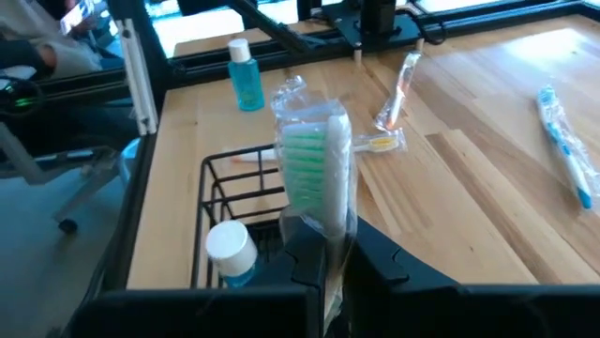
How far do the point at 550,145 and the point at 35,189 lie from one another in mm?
2097

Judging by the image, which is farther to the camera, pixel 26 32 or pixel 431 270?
pixel 26 32

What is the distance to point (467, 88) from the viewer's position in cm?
40.8

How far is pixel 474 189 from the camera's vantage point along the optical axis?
0.290 meters

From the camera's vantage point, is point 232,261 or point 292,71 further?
point 292,71

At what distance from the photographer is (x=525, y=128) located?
13.51 inches

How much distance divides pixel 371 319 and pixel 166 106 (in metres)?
0.453

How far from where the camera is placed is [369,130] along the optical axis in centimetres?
36.4

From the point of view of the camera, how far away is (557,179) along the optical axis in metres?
0.289

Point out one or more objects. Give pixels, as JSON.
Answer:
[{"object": "wrapped toothbrush", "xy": [318, 171]}]

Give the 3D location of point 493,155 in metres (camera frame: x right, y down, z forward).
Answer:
(0.198, -0.014, 0.319)

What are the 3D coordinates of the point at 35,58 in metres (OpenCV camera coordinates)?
(-0.801, -0.324, 0.884)

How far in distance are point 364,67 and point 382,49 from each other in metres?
0.056

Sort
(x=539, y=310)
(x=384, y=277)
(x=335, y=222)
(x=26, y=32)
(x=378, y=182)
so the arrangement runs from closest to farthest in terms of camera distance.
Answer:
(x=539, y=310), (x=384, y=277), (x=335, y=222), (x=378, y=182), (x=26, y=32)

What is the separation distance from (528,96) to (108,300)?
18.81 inches

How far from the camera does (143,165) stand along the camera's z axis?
1.171 feet

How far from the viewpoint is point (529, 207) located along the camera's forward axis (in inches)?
10.66

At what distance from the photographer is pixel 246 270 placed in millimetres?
157
